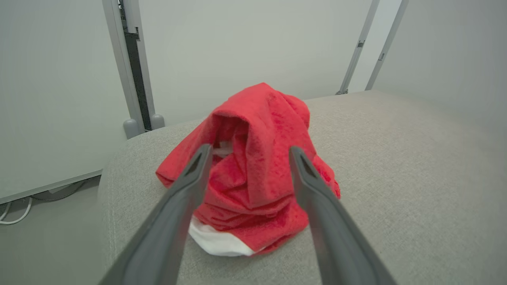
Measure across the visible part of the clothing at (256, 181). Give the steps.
Physical size ≈ 13.4 cm
Edges: (208, 115), (295, 235)
Size in the image = √((295 - 208)² + (235 - 115)²) = 148 px
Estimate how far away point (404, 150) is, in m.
0.37
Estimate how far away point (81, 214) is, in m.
0.58
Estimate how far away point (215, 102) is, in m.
0.74
